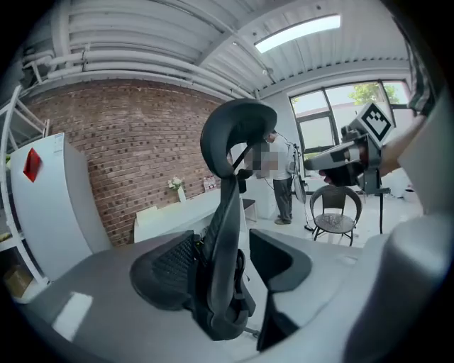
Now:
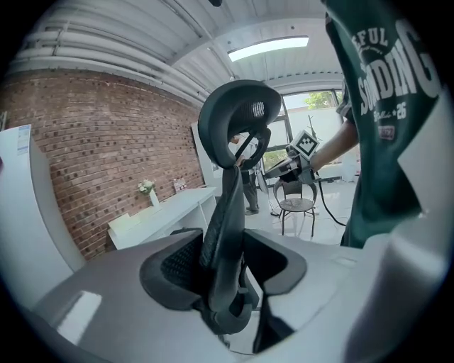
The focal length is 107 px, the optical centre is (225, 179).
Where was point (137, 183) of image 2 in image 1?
[168, 180]
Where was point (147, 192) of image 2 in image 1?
[175, 189]
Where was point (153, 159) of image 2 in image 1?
[184, 158]
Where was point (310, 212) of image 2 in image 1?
[348, 235]
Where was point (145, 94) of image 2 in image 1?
[177, 96]
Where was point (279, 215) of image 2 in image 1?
[313, 232]
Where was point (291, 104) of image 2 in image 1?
[335, 99]
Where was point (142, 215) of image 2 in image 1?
[166, 209]
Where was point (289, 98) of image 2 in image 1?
[332, 91]
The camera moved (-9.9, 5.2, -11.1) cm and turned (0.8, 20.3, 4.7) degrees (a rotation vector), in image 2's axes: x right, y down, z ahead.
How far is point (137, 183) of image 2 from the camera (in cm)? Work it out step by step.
In image 1: (168, 180)
Lens distortion: too large to triangulate
Depth by eye ≈ 105.1 cm
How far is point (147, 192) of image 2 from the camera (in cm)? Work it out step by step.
In image 1: (175, 189)
Lens distortion: too large to triangulate
Depth by eye ≈ 107.1 cm
